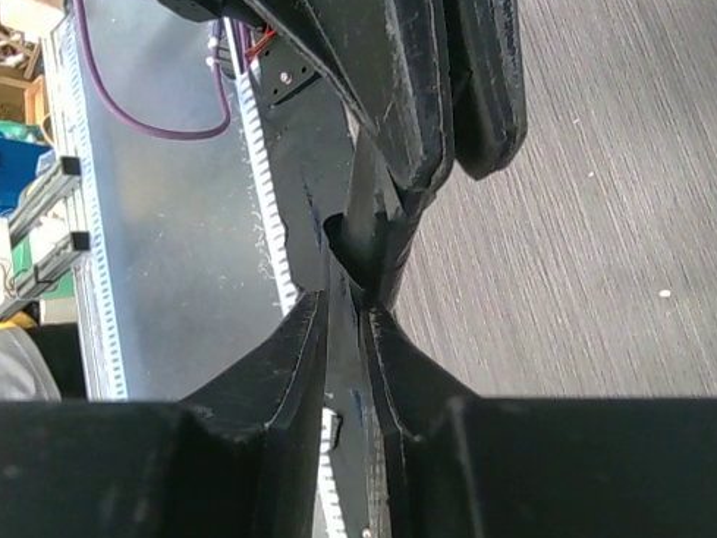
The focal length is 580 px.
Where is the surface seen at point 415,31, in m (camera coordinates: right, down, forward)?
(0.009, -0.037, 0.088)

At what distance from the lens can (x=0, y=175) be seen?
7.529 feet

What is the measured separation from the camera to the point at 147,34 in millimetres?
687

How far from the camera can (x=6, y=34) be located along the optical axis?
3201 millimetres

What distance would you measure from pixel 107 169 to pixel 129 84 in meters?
0.122

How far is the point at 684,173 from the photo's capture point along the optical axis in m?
0.310

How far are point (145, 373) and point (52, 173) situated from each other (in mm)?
354

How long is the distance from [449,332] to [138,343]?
0.460 m

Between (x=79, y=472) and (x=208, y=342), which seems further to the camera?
(x=208, y=342)

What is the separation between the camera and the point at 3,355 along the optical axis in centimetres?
100.4

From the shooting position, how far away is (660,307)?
322 mm

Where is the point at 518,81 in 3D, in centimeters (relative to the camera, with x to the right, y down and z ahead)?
(2.7, -3.1, 9.5)

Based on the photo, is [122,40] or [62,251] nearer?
[122,40]

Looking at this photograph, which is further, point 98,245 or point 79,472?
point 98,245

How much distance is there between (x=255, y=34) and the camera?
537 millimetres

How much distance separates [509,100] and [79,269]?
0.860m

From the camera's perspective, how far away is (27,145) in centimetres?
245.7

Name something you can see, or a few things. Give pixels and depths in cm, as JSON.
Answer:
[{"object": "thin black plastic trash bag", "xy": [371, 235], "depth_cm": 13.2}]
